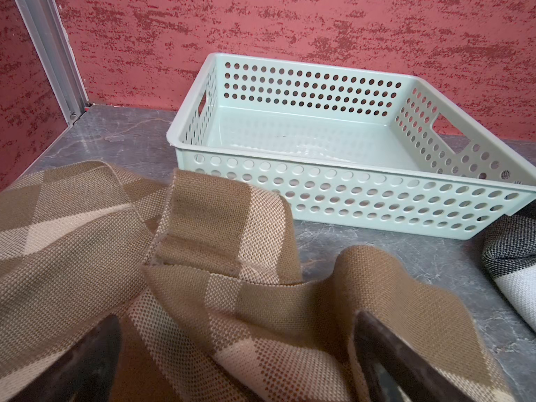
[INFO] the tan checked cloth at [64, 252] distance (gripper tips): 192 mm.
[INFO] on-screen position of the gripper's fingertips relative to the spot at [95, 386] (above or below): Above.
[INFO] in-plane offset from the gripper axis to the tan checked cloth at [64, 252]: Left 155 mm, down 53 mm.
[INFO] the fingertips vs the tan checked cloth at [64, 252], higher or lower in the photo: Lower.
